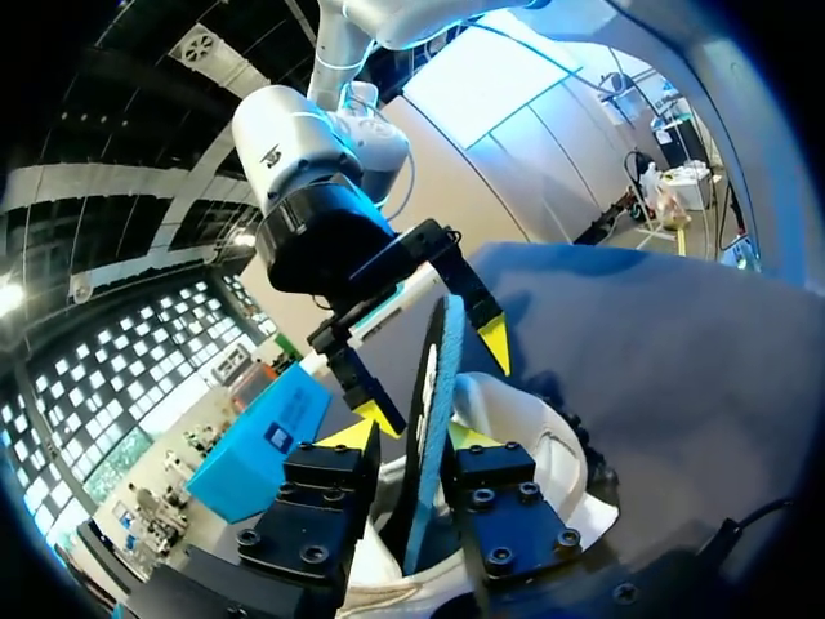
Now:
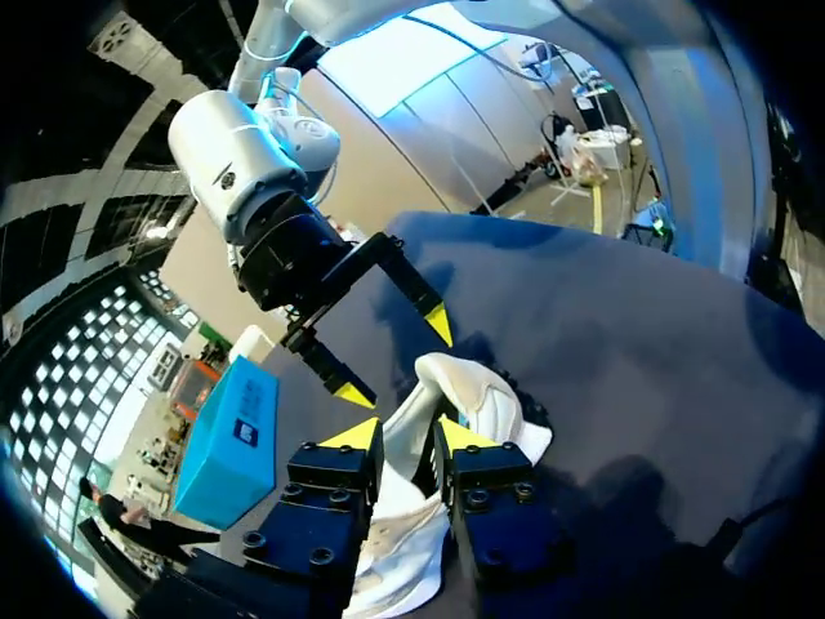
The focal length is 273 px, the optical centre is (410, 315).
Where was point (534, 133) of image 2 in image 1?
[618, 171]
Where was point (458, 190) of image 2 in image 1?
[545, 230]
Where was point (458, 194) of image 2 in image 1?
[545, 234]
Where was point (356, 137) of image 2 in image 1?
[443, 168]
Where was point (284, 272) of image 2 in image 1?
[294, 237]
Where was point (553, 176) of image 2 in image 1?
[639, 218]
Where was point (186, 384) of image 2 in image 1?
[249, 385]
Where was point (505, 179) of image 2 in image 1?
[592, 222]
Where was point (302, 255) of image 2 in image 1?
[317, 218]
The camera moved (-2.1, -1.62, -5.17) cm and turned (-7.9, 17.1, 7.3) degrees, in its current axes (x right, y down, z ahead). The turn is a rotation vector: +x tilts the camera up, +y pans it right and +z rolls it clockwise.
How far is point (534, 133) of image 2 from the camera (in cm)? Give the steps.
Same point in image 1: (618, 171)
Lens distortion: too large to triangulate
Depth by eye ≈ 200.9 cm
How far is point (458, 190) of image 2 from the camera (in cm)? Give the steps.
Same point in image 1: (545, 230)
Lens distortion: too large to triangulate
Depth by eye ≈ 209.2 cm
